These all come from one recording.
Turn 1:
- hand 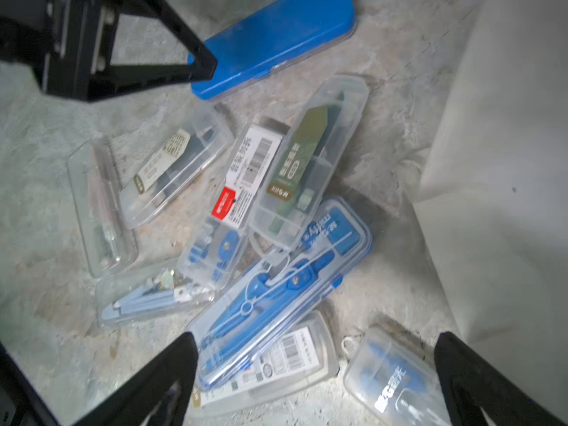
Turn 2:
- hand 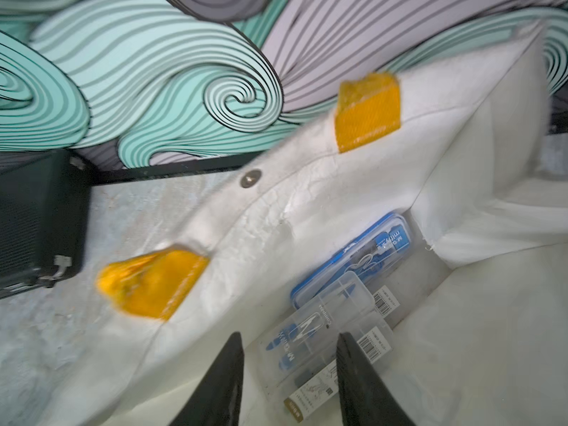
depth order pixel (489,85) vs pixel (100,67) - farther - Pixel (100,67).
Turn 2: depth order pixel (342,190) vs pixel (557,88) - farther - Pixel (557,88).
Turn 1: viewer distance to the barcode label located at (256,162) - 19.6cm.
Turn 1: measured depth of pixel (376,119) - 18.1cm.
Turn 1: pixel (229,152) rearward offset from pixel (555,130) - 9.5cm.
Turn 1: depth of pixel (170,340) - 23.6cm.
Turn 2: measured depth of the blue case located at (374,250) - 26.7cm.
